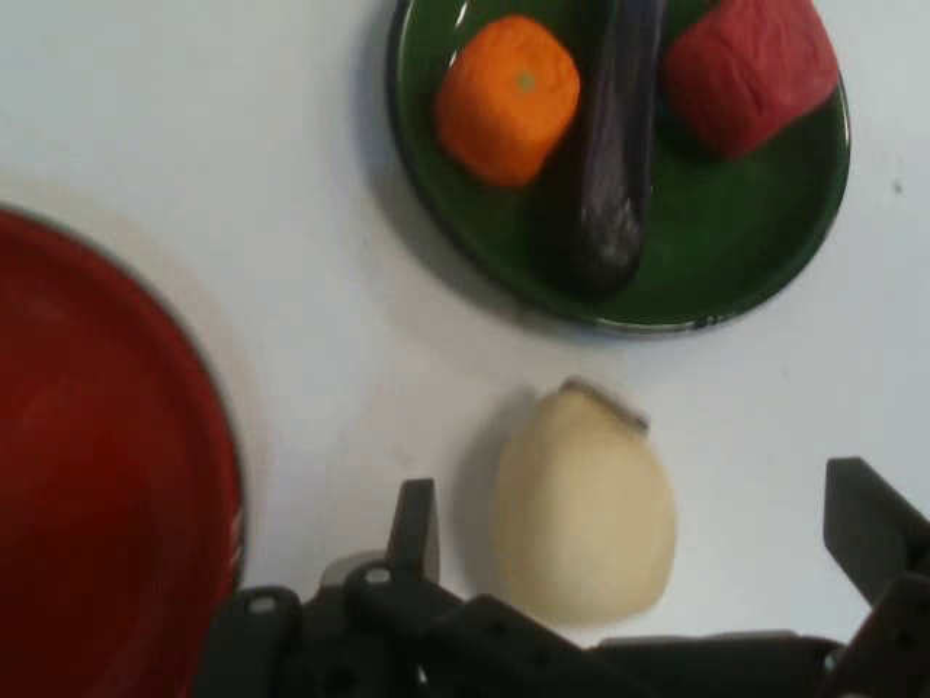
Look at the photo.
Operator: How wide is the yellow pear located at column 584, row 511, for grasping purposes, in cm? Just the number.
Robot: 7.1
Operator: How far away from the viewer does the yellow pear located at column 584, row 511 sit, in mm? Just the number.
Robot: 325
